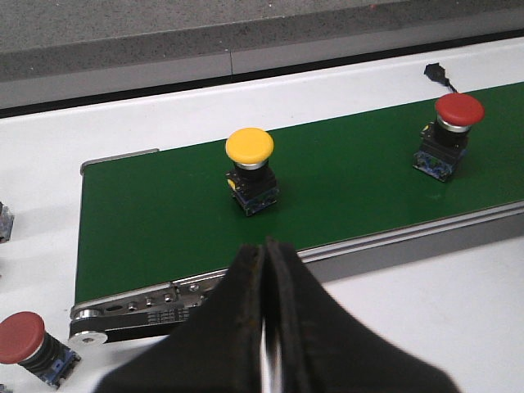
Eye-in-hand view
To fit around the yellow cap located at column 250, row 145, the fingers should spread 3.7 cm.
Straight-line distance, the red button located at column 22, row 331 to the yellow cap located at column 250, row 145: 21.7 cm.
The picture puts the red button located at column 22, row 331 at a depth of 29.8 cm.
